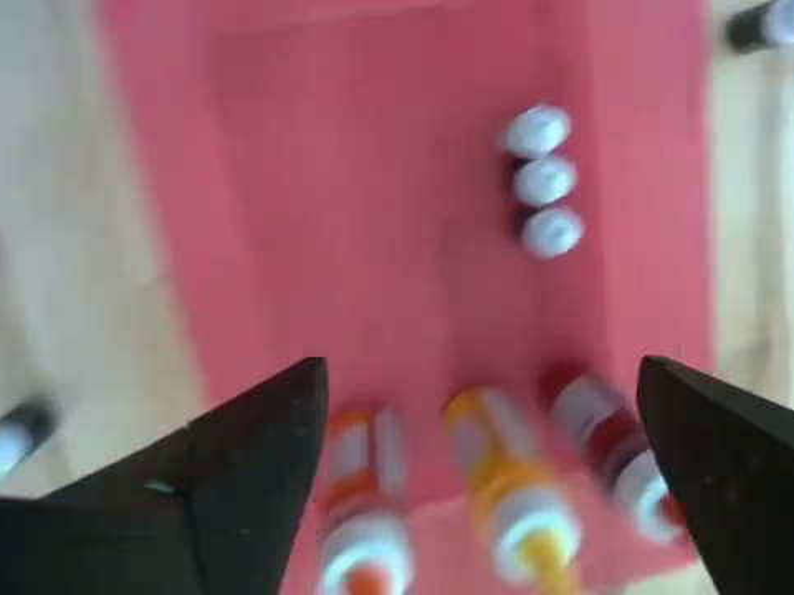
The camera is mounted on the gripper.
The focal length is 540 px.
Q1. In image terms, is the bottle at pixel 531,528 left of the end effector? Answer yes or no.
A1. No.

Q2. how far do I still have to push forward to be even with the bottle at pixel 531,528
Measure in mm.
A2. 40

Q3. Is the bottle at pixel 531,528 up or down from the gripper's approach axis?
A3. down

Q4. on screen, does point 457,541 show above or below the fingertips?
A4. Below.

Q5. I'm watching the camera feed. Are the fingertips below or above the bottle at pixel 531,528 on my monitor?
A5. Above.

